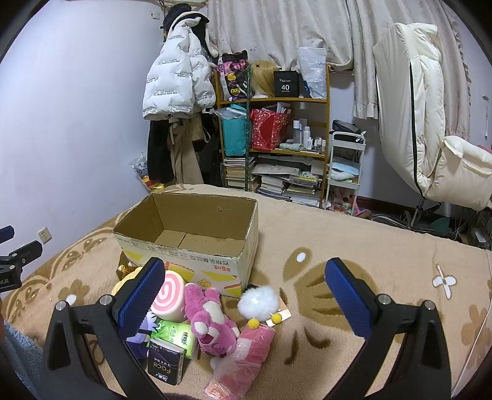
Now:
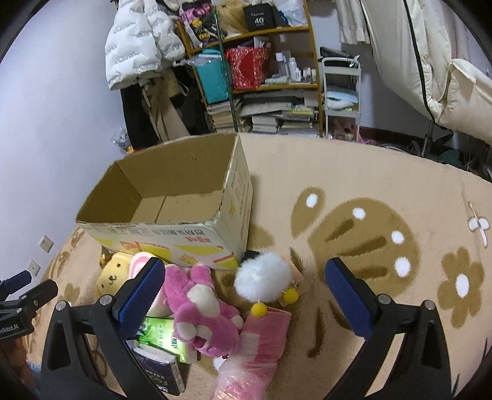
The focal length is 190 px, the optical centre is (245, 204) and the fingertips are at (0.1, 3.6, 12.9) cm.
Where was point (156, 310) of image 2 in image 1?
[173, 316]
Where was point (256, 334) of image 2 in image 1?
[249, 340]
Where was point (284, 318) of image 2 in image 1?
[271, 333]
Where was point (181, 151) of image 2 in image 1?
[210, 203]
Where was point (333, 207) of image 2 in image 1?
[317, 263]
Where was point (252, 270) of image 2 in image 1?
[253, 295]
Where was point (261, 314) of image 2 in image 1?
[255, 327]
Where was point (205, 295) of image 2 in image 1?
[215, 308]
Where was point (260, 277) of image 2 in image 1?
[258, 301]
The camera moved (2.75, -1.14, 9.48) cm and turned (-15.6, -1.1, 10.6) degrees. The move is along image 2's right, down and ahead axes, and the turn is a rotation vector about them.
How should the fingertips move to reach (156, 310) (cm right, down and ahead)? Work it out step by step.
Match in image 1: (173, 316)
Lens distortion: large, but it has little effect on this depth
Corrected for the turn = (173, 316) rotated by (15.6, 1.1, -10.6) degrees = (200, 264)
Disparity in y = 264 - 310 = -46 px
Pixels from centre = 264 - 204 = 60 px
Depth = (focal length * move down - pixels from centre * move ahead) / disparity = (190 * (-1.14) - 60 * 9.48) / (-46) = (-216.6 - 568.8) / (-46) = -785.4 / (-46) = 17.1 cm
Right of the camera ~ -9.8 cm
Down from the camera ~ 11.9 cm
Offset = (right, down, depth) - fingertips = (-9.8, 11.9, 17.1) - (0.1, 3.6, 12.9) = (-9.9, 8.3, 4.2) cm
If I closed now, would that point be between the fingertips? no
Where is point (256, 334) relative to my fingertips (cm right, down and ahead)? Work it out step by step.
Match in image 1: (249, 340)
Lens distortion: too large to triangulate
Estimated depth ~ 15.8 cm
Right of the camera ~ 1.2 cm
Down from the camera ~ 13.1 cm
Offset = (right, down, depth) - fingertips = (1.2, 13.1, 15.8) - (0.1, 3.6, 12.9) = (1.1, 9.5, 2.9) cm
If I closed now, would that point be between the fingertips? no
